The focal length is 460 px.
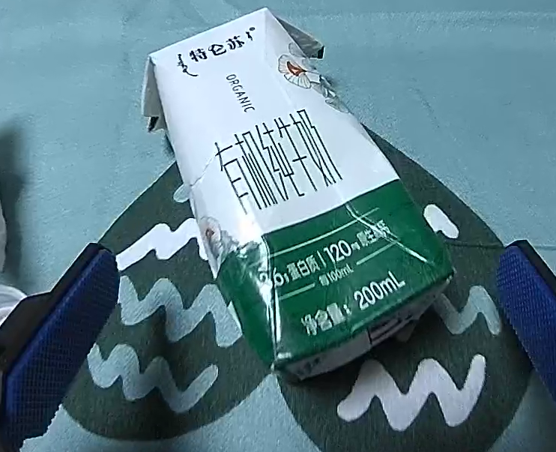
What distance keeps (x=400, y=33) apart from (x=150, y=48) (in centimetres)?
11.1

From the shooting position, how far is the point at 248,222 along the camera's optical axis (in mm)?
104

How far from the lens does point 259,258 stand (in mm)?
101

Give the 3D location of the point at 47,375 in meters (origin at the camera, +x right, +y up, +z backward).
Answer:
(-0.045, -0.032, -0.081)

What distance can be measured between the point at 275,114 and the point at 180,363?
3.05 inches

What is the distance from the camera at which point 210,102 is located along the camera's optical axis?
12.0cm

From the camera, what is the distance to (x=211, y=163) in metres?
0.112

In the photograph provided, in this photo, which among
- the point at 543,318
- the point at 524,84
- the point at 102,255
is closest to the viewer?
the point at 543,318

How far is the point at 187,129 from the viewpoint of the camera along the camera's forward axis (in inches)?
4.67

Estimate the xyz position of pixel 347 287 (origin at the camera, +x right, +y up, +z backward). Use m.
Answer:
(0.014, -0.013, -0.098)

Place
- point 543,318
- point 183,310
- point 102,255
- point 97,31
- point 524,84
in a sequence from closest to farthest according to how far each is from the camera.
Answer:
1. point 543,318
2. point 102,255
3. point 183,310
4. point 524,84
5. point 97,31

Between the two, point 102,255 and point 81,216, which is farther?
point 81,216

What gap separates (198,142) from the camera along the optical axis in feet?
0.378

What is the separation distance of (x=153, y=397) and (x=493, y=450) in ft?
0.321

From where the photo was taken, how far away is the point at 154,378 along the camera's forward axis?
0.427 ft

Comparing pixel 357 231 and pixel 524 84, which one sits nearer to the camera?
pixel 357 231

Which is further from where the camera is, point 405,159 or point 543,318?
point 405,159

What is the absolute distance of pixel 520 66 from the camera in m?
0.167

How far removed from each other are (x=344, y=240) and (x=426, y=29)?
127 mm

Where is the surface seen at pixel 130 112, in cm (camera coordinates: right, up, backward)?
(-5.9, 4.3, -17.4)

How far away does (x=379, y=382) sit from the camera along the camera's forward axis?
0.125m

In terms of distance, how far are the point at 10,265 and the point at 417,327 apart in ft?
0.454

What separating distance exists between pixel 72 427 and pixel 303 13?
0.612ft
